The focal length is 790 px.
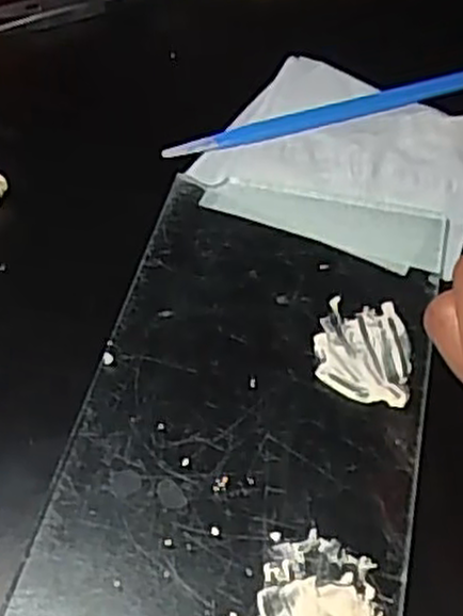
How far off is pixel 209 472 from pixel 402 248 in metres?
0.112

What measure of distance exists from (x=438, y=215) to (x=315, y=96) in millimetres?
79

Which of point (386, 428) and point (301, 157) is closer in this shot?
point (386, 428)

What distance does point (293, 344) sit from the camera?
260mm

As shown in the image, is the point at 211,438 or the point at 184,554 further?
the point at 211,438

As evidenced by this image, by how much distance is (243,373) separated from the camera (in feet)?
0.829

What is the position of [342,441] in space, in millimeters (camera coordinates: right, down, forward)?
(33, 40, 241)

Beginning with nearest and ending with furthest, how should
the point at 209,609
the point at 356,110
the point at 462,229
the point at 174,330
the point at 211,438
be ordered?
the point at 209,609, the point at 211,438, the point at 174,330, the point at 462,229, the point at 356,110

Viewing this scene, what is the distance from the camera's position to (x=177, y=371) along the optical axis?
254 mm

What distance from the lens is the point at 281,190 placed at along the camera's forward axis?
12.05 inches

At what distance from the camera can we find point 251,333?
0.264 metres

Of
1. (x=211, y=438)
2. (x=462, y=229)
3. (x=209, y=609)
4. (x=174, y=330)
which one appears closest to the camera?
(x=209, y=609)

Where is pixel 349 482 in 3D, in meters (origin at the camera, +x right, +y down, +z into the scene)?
(0.034, 0.051, 0.231)

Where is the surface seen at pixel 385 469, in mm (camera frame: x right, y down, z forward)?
(45, 47, 235)

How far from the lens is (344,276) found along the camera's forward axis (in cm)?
28.0

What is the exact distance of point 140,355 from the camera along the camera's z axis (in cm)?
25.6

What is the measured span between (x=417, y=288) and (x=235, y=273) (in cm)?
6.3

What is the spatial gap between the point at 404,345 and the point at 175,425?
0.260ft

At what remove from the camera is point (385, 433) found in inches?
9.54

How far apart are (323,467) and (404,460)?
0.024 m

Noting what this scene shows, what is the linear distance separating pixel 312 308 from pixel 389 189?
69 mm

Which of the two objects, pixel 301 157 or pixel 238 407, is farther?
pixel 301 157

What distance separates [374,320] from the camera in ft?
0.874
